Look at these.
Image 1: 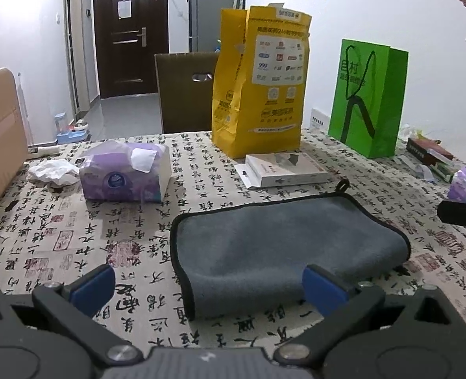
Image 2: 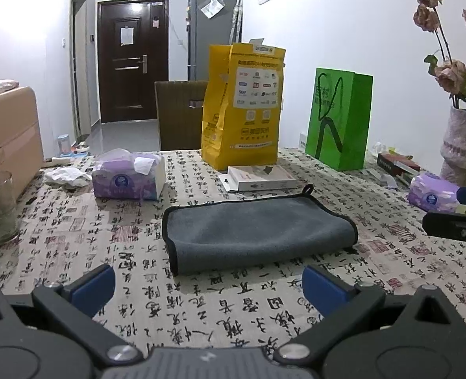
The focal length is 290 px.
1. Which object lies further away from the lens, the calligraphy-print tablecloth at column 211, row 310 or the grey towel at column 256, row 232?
the grey towel
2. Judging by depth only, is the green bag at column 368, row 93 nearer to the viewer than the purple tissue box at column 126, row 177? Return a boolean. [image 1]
false
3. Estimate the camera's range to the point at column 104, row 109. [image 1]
3.781 meters
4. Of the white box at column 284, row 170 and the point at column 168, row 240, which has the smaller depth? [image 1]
the point at column 168, row 240
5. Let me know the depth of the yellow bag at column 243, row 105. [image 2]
0.651 meters
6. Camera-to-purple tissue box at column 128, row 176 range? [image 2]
0.533 meters
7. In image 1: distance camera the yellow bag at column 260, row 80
0.518 meters
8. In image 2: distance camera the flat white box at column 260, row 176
0.642 meters
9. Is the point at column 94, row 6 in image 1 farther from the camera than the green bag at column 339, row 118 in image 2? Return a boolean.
true
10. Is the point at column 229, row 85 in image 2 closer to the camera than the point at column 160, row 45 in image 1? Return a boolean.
true
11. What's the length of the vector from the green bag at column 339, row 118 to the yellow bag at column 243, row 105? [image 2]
0.281 meters
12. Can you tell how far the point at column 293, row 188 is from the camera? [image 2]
0.646 meters
